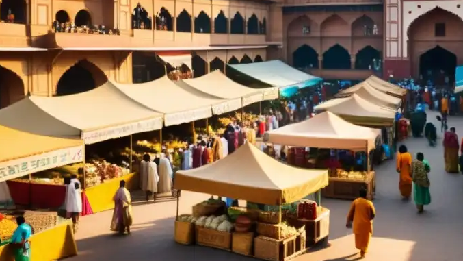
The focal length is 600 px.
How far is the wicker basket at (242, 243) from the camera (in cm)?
807.0
